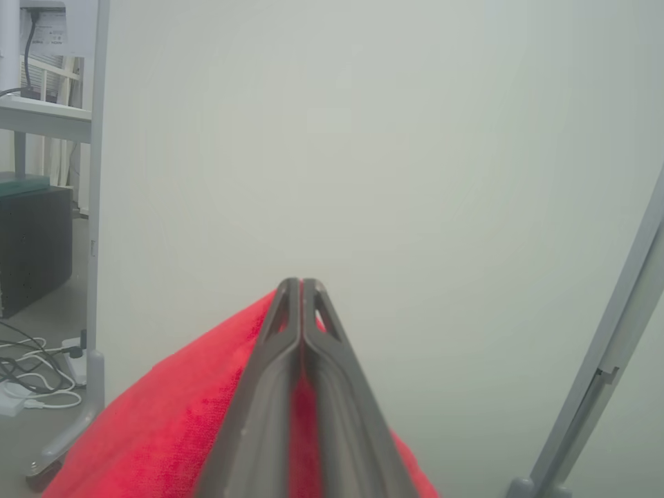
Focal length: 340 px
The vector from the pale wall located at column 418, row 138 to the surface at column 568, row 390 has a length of 0.493 metres.
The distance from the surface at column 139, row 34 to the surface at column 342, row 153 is 0.408 metres.
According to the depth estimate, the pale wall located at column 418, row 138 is 0.545 metres from the camera.
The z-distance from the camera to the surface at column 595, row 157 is 0.525 metres.
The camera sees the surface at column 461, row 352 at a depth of 0.605 metres.
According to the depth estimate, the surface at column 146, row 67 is 0.558 metres from the camera.
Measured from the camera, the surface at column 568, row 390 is 0.599 metres away.
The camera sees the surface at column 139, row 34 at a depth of 0.545 metres.
